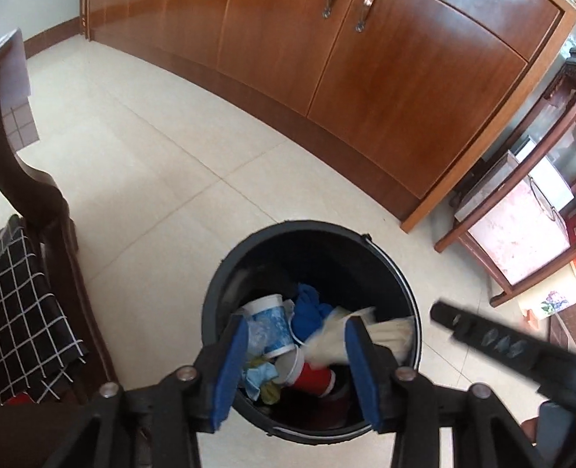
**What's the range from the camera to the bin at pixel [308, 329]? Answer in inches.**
15.6 inches

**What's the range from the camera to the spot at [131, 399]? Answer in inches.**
2.4 inches

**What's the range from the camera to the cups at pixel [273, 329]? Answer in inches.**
13.5 inches

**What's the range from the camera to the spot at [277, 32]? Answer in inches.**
22.4 inches

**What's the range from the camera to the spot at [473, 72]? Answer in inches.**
14.3 inches

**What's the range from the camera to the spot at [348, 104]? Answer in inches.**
23.7 inches

